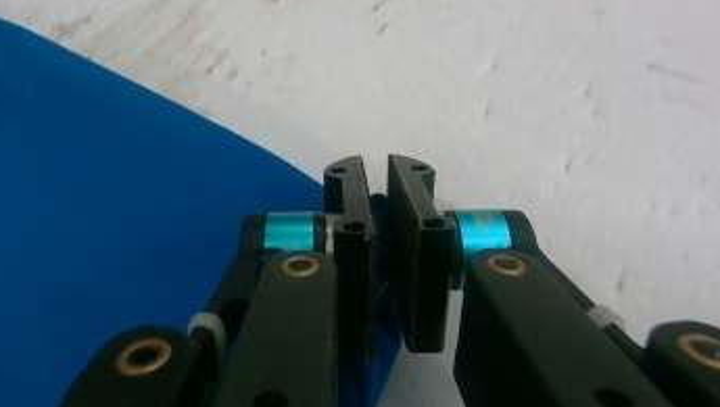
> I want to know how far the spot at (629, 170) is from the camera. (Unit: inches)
4.7
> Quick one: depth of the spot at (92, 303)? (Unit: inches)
4.6
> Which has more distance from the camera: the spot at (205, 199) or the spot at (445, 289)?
spot at (205, 199)
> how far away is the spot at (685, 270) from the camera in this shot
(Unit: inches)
4.2
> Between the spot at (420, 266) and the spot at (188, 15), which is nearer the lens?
spot at (420, 266)
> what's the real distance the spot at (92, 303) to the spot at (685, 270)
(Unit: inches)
5.7
